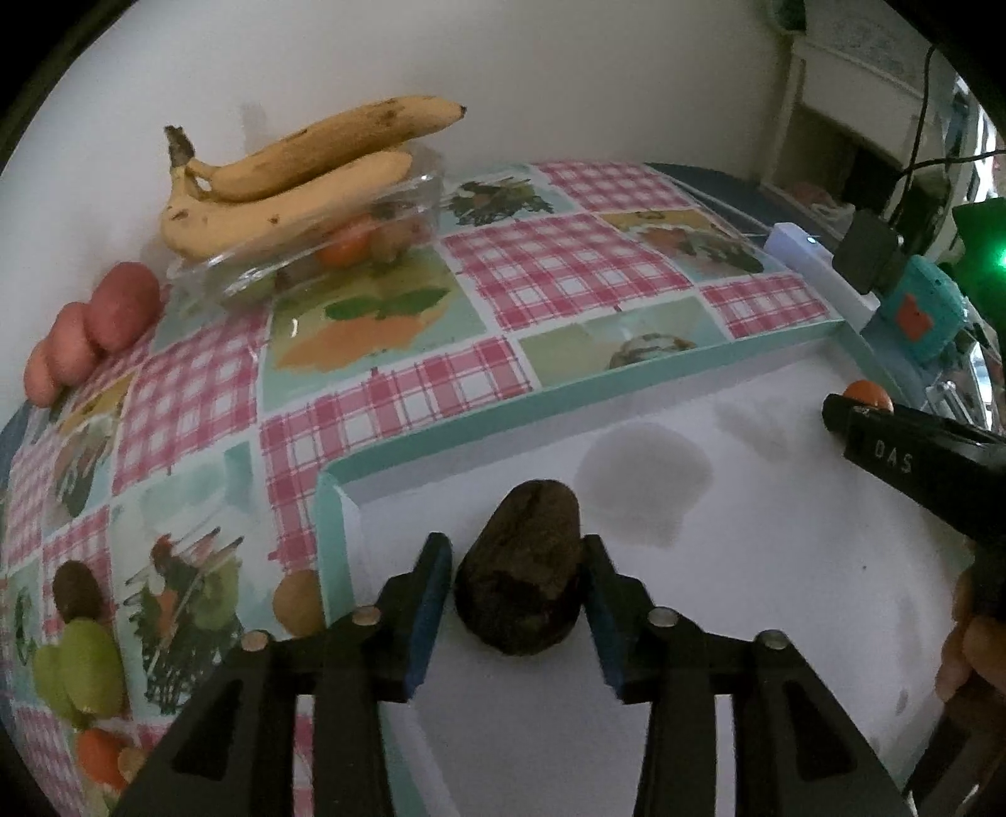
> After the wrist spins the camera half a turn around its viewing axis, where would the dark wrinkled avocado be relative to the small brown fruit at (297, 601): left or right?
Left
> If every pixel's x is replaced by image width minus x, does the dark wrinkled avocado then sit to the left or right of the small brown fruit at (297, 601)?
Left
